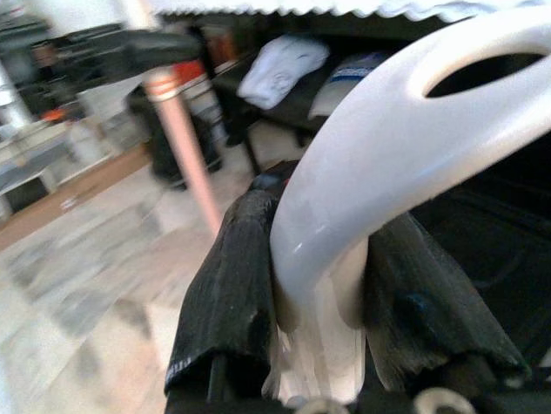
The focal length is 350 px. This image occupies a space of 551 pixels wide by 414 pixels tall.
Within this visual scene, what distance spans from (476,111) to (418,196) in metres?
0.018

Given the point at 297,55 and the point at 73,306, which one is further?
the point at 73,306

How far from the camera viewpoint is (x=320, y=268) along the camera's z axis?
0.205 ft

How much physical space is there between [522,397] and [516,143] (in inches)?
2.22

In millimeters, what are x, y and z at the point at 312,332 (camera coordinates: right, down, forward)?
(8, 26, 73)

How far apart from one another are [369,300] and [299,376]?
28mm

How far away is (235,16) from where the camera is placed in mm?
897

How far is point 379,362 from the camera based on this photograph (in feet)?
0.232

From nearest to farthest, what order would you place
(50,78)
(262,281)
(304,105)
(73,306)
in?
(262,281)
(50,78)
(304,105)
(73,306)

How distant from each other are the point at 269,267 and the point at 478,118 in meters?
0.046

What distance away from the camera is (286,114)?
864mm

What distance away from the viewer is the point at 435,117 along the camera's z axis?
6.6 centimetres

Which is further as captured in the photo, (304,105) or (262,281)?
(304,105)

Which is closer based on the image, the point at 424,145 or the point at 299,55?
the point at 424,145

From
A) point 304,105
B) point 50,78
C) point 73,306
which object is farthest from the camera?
point 73,306

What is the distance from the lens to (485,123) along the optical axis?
6.1 cm

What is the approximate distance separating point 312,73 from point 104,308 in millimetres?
955

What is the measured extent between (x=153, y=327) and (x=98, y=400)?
0.212 metres

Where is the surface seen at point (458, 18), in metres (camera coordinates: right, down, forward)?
(0.284, -0.292, 0.543)

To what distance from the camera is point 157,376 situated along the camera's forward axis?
0.908 m

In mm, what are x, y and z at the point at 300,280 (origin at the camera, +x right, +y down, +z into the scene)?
(5, 13, 64)

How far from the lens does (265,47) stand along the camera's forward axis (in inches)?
34.62

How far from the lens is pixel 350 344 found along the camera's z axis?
0.078 meters
